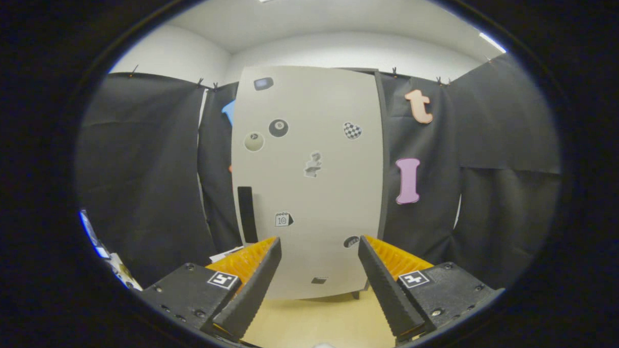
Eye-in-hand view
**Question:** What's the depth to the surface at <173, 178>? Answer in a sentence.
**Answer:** The camera sees the surface at <173, 178> at a depth of 780 mm.

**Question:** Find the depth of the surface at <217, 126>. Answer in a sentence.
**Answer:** The camera's distance to the surface at <217, 126> comes out to 994 mm.

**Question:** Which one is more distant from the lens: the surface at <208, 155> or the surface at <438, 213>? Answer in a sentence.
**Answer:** Of the pair the surface at <208, 155> and the surface at <438, 213>, the one farther out is the surface at <208, 155>.

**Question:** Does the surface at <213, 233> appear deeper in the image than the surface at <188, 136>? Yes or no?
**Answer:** yes

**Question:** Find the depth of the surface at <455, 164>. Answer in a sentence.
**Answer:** Looking through the camera, the surface at <455, 164> is about 711 mm away.

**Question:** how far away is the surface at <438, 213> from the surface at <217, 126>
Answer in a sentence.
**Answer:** In the real scene, the surface at <217, 126> and the surface at <438, 213> are separated by 1581 mm, point to point.

